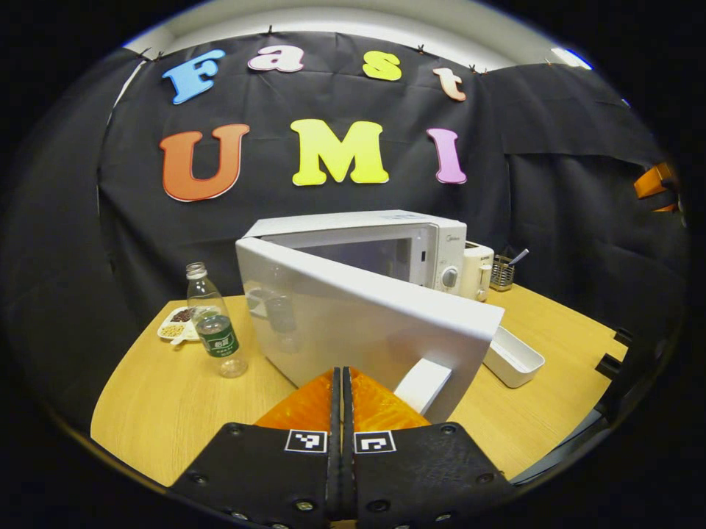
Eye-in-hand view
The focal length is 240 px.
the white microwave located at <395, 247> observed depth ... 471 millimetres
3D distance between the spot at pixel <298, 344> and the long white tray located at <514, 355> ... 372 millimetres
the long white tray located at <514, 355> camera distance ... 320 millimetres
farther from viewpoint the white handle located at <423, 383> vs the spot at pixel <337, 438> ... the white handle located at <423, 383>
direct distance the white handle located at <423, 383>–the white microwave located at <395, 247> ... 383 millimetres
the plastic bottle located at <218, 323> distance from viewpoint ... 287 millimetres
